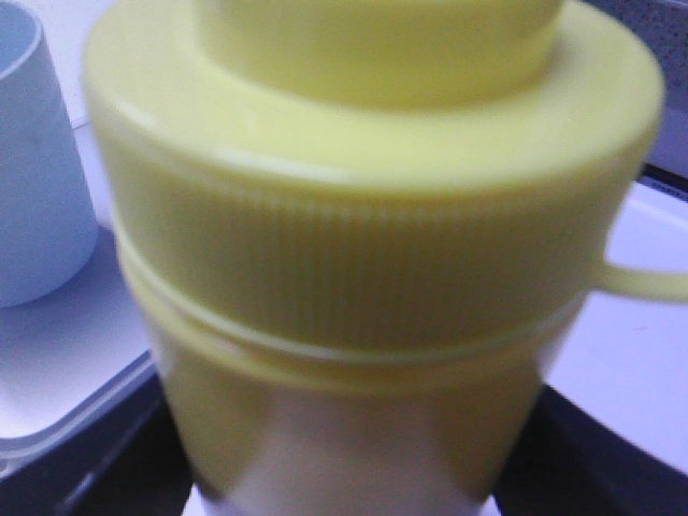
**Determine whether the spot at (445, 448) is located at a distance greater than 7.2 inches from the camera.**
no

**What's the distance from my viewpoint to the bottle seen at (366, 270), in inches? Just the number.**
2.2

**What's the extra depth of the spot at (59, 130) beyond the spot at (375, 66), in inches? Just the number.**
2.8

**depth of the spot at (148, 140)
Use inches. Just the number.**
3.6

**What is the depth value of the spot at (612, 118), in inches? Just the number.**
5.5

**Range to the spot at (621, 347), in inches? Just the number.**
8.8

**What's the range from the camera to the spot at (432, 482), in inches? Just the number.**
2.9

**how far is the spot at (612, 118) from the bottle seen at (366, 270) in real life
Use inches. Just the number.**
4.4

